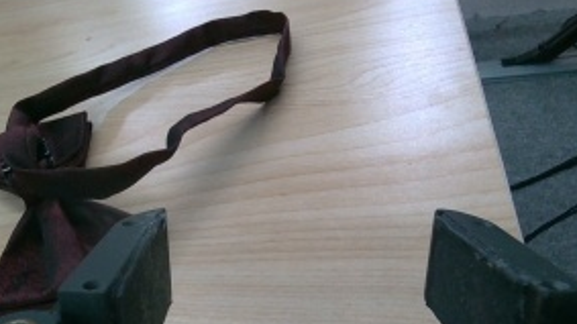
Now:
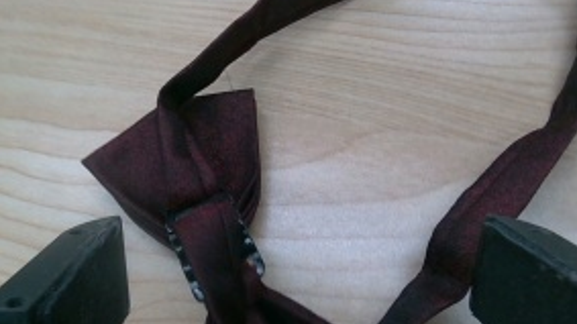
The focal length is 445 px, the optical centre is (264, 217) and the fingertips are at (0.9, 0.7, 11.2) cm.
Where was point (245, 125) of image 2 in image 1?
[76, 127]
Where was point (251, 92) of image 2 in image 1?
[85, 113]
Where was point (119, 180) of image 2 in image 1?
out of view
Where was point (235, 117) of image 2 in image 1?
[71, 125]
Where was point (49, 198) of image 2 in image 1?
out of view
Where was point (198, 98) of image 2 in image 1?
[51, 121]
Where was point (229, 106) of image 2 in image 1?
[70, 122]
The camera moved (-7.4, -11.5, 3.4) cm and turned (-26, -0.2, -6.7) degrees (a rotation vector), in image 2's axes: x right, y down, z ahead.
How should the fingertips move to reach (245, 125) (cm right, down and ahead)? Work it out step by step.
Same point in image 1: (76, 127)
Lens distortion: small
With the camera's turn undone = (76, 127) rotated by (26, 0.2, 6.7) degrees = (60, -153)
Shift in y = -153 - 125 = -278 px
Pixels from centre = -153 - 217 = -370 px
Depth = (focal length × move down - pixels from centre × move ahead) / shift = (445 × (-11.5) - (-370) × 3.4) / (-278) = (-5117.5 - (-1258)) / (-278) = -3859.5 / (-278) = 13.9 cm
Right of the camera = (x - centre x) × depth / focal length = (245 - 264) × 13.9 / 445 = -0.6 cm
Down from the camera = (y - centre y) × depth / focal length = (125 - 217) × 13.9 / 445 = -2.9 cm
Offset = (right, down, depth) - fingertips = (-0.6, -2.9, 13.9) - (0.9, 0.7, 11.2) = (-1.5, -3.6, 2.7) cm
Is that point where the fingertips would close? no
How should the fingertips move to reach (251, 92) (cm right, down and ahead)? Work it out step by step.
Same point in image 1: (85, 113)
Lens distortion: small
With the camera's turn undone = (85, 113) rotated by (26, 0.2, 6.7) degrees = (70, -174)
Shift in y = -174 - 92 = -266 px
Pixels from centre = -174 - 217 = -391 px
Depth = (focal length × move down - pixels from centre × move ahead) / shift = (445 × (-11.5) - (-391) × 3.4) / (-266) = (-5117.5 - (-1329.4)) / (-266) = -3788.1 / (-266) = 14.2 cm
Right of the camera = (x - centre x) × depth / focal length = (251 - 264) × 14.2 / 445 = -0.4 cm
Down from the camera = (y - centre y) × depth / focal length = (92 - 217) × 14.2 / 445 = -4.0 cm
Offset = (right, down, depth) - fingertips = (-0.4, -4.0, 14.2) - (0.9, 0.7, 11.2) = (-1.3, -4.7, 3.0) cm
Is that point where the fingertips would close? no
